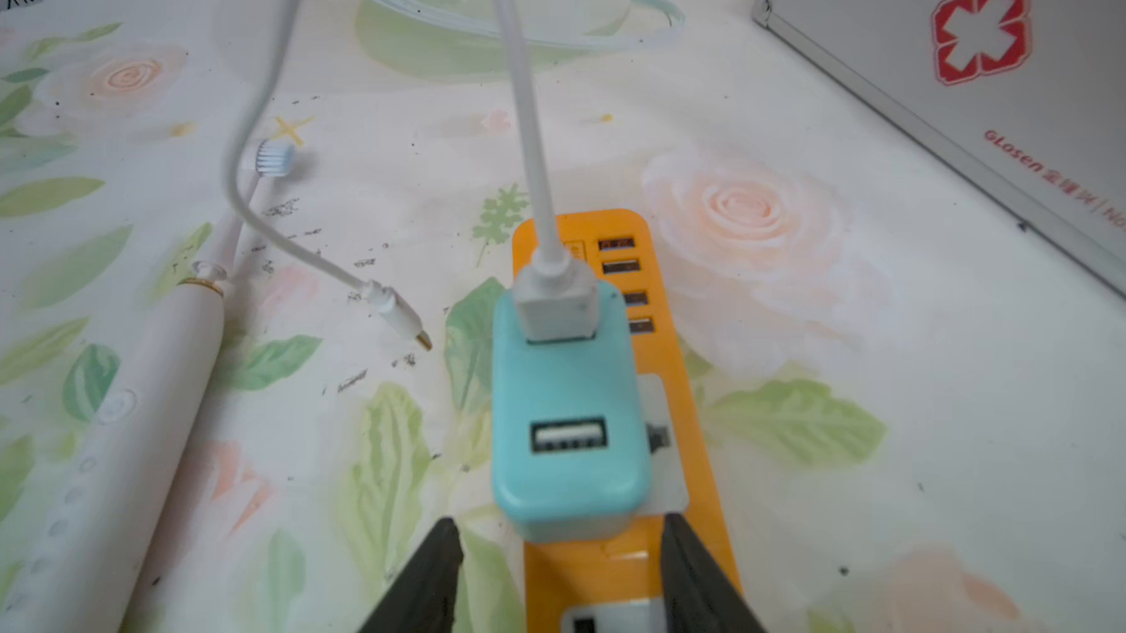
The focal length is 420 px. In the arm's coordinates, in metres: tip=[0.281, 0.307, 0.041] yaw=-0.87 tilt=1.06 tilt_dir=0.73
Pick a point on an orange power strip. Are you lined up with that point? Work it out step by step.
Orange power strip: pixel (576, 574)
Where the gripper would land if lowered straight down: (568, 547)
Gap right in the image ≈ 0.003 m
Gap up in the image ≈ -0.008 m
Image right, in the arm's axes = (cos(yaw), sin(yaw)) = (cos(-0.87), sin(-0.87)) = (0.645, -0.764)
Image up, in the arm's axes = (-sin(yaw), cos(yaw)) = (0.764, 0.645)
Move = gap right × image right + gap up × image up = 0.003 × (0.645, -0.764) + (-0.008) × (0.764, 0.645) = (-0.004, -0.007) m
Target = tip + move = (0.281, 0.307) + (-0.004, -0.007) = (0.277, 0.300) m
Distance to move = √((-0.004)² + (-0.007)²) = 0.008 m
Lined up (within 0.02 m)? 0.008 < 0.02, so yes
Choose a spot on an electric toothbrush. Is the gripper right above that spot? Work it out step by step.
Electric toothbrush: pixel (72, 590)
Where the gripper would land if lowered straight down: (568, 547)
Gap right in the image ≈ -0.133 m
Gap up in the image ≈ -0.011 m
Image right, in the arm's axes = (cos(yaw), sin(yaw)) = (cos(-0.87), sin(-0.87)) = (0.645, -0.764)
Image up, in the arm's axes = (-sin(yaw), cos(yaw)) = (0.764, 0.645)
Move = gap right × image right + gap up × image up = -0.133 × (0.645, -0.764) + (-0.011) × (0.764, 0.645) = (-0.094, 0.095) m
Target = tip + move = (0.281, 0.307) + (-0.094, 0.095) = (0.187, 0.402) m
Distance to move = √((-0.094)² + 0.095²) = 0.134 m
Lined up (within 0.02 m)? 0.134 ≥ 0.02, so no
